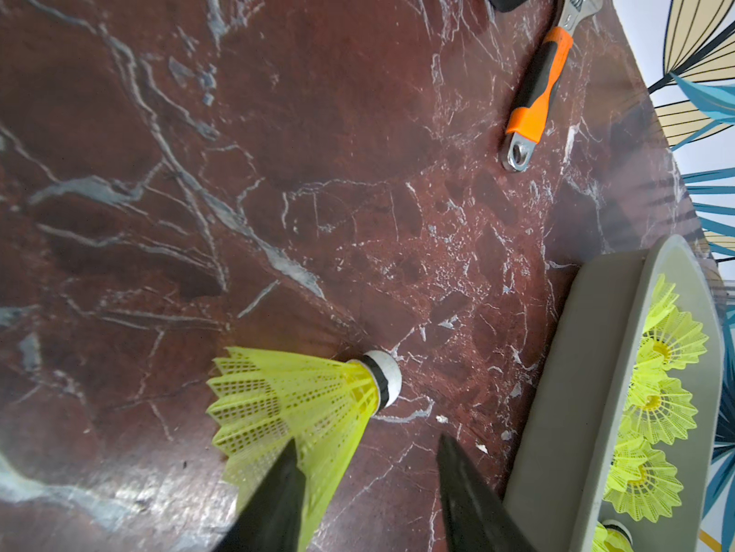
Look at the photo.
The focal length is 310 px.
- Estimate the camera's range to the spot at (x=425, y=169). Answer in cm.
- 18.1cm
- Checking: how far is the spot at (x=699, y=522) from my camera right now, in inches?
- 11.8in
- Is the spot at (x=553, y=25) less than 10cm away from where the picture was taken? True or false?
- false
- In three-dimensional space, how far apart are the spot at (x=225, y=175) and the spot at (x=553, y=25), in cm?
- 26.8cm
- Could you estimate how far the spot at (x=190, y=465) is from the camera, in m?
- 0.122m
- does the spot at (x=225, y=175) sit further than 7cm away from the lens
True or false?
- true
